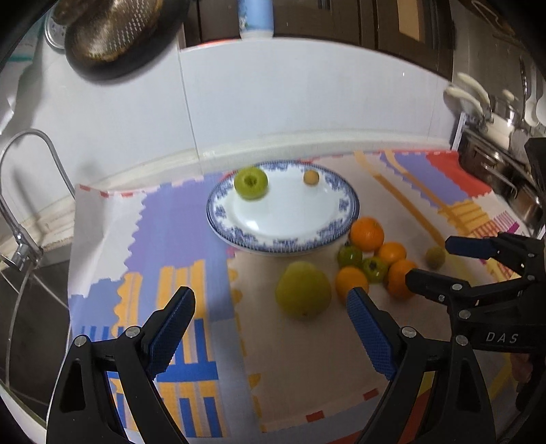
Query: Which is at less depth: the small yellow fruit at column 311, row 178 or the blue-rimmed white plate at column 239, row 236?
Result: the blue-rimmed white plate
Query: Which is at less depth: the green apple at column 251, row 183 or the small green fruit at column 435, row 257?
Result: the small green fruit
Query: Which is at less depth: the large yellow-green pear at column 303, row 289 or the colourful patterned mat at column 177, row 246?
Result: the large yellow-green pear
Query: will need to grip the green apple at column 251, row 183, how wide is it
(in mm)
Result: 49mm
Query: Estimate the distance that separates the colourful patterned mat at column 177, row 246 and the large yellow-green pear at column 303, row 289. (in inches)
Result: 7.0in
